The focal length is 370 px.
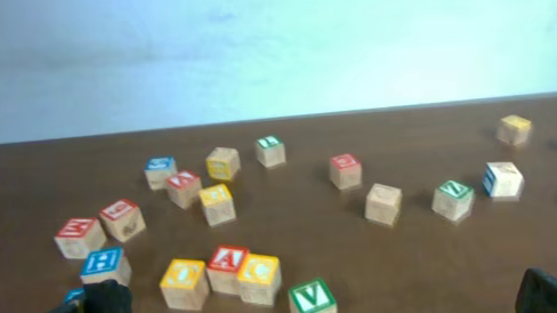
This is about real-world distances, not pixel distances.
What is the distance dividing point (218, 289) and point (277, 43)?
0.383m

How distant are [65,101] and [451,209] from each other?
58.4 centimetres

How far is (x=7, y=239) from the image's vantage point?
0.436 metres

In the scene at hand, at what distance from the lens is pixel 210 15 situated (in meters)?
0.553

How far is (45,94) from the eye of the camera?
1.981 feet

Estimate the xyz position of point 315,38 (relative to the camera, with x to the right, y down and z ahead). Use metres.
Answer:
(0.058, -0.183, 0.577)

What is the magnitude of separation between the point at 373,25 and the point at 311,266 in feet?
1.292

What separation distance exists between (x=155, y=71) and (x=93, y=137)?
0.518 ft

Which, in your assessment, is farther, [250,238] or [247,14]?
[247,14]

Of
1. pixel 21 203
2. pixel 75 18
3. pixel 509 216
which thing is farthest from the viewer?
pixel 75 18

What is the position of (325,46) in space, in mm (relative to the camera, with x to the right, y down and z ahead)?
(75, -173, 584)

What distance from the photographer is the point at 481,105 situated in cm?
62.5

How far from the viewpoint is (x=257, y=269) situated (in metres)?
0.323

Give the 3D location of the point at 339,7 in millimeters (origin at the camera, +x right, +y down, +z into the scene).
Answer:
(92, -223, 554)

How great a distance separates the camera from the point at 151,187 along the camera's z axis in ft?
1.613

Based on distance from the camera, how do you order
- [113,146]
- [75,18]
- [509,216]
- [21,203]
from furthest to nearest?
[113,146], [75,18], [21,203], [509,216]

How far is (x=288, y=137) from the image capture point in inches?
22.92

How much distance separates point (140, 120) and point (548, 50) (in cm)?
70.5

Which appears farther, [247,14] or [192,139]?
[192,139]

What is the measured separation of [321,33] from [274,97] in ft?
0.419

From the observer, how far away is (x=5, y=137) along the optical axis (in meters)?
0.639

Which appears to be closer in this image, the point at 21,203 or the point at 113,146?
the point at 21,203

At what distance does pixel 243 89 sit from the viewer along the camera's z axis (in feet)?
2.018
